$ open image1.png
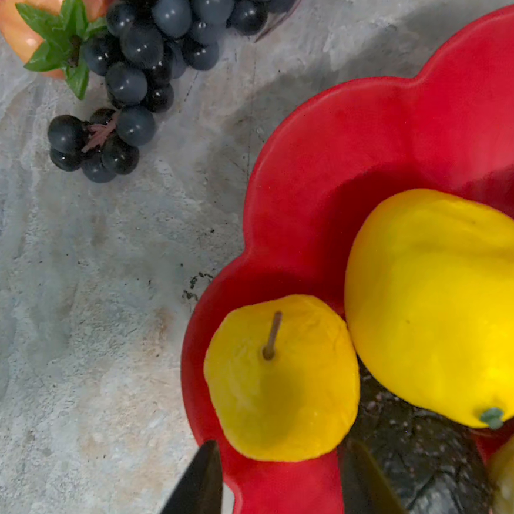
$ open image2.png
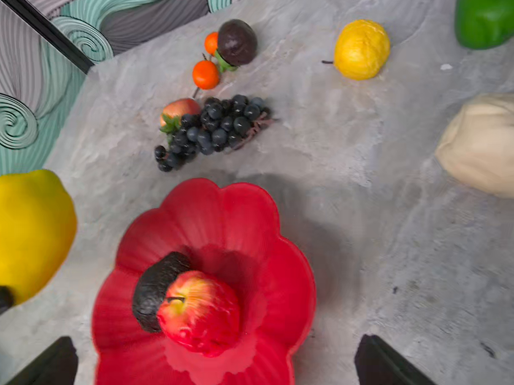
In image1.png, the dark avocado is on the right.
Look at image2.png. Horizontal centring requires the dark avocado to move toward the right.
